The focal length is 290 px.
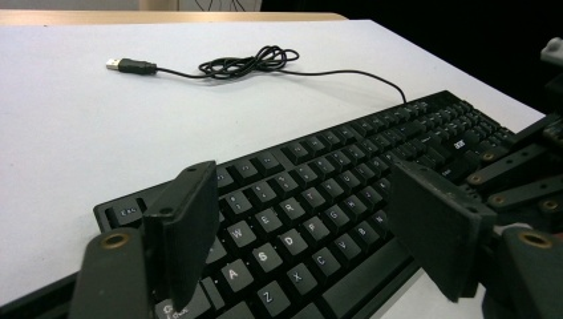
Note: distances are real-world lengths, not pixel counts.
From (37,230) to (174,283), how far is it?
0.462 feet

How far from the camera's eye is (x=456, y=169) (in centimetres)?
26.2

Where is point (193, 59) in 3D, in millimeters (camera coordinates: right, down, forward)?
(-103, -117, 336)

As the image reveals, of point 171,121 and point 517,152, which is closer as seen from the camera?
point 517,152

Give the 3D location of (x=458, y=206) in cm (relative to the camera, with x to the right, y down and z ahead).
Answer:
(4.4, 1.2, 7.1)

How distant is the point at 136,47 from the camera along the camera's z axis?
327mm

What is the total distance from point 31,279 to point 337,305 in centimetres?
15.4

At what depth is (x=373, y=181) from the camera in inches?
8.95

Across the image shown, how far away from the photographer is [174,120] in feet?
0.822

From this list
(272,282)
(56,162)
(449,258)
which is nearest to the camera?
(449,258)

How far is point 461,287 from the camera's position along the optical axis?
0.070 meters

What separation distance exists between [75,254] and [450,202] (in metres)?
0.179

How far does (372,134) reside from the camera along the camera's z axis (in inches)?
10.70

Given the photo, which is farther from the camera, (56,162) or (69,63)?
(69,63)

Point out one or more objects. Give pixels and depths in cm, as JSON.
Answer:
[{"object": "loose USB plug", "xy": [129, 64], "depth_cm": 28.1}]

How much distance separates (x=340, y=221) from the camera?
7.31 inches

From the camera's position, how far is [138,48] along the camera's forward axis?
32.5 cm

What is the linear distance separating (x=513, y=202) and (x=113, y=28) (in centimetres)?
42.3
